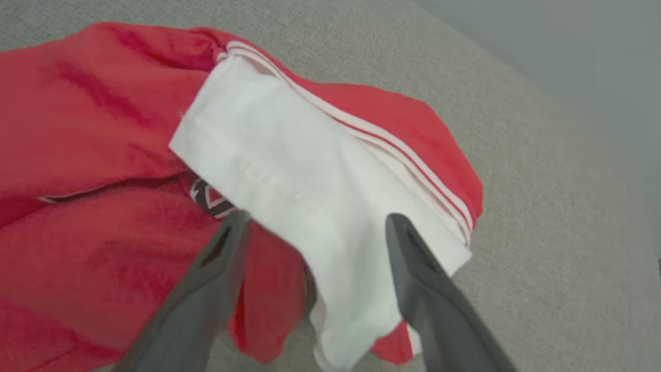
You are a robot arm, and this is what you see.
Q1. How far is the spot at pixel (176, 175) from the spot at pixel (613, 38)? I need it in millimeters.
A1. Looks like 659mm.

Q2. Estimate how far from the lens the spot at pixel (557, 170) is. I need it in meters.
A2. It's 0.310m away.

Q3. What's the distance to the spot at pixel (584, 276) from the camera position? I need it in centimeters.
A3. That's 27.1cm.

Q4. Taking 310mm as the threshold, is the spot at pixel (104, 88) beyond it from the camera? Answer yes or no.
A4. no

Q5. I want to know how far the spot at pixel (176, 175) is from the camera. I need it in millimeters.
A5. Depth: 156mm.

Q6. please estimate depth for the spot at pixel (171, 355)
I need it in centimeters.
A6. Close to 6.2cm.

